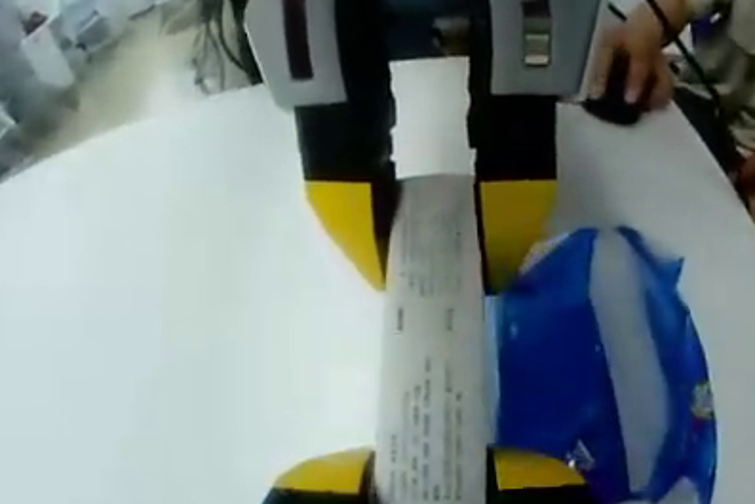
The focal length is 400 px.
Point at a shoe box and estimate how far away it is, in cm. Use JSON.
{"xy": [436, 373], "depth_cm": 10.5}
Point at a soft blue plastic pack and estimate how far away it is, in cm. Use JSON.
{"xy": [607, 373], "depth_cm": 13.3}
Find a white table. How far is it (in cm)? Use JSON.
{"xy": [130, 388], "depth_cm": 18.3}
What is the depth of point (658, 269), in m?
0.156
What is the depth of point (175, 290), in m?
0.218
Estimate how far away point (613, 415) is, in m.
0.125
